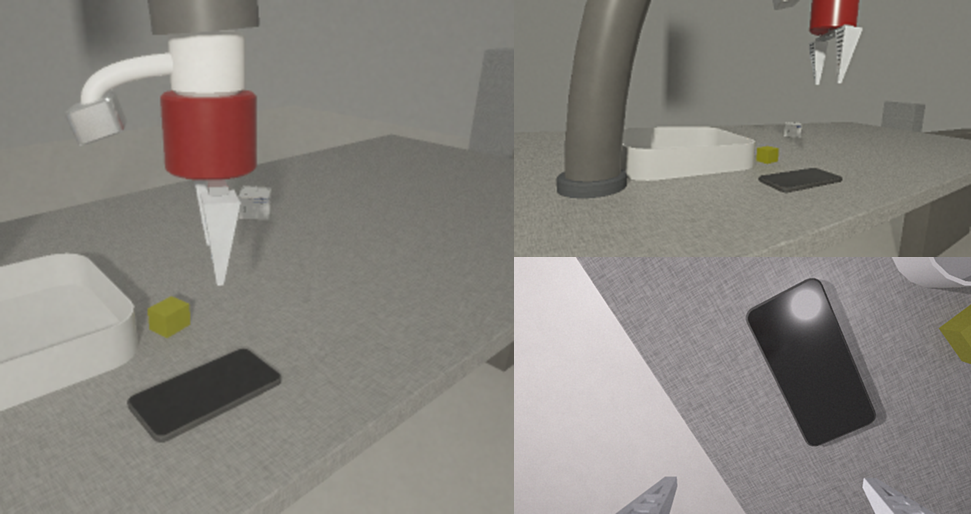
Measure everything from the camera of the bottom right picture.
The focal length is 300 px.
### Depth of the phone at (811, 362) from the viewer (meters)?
0.268 meters

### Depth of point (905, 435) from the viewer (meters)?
0.293 meters

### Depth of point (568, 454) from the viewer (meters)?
1.219 meters

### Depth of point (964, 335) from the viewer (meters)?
0.235 meters

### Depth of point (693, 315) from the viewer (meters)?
0.268 meters

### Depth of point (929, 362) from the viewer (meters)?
0.271 meters

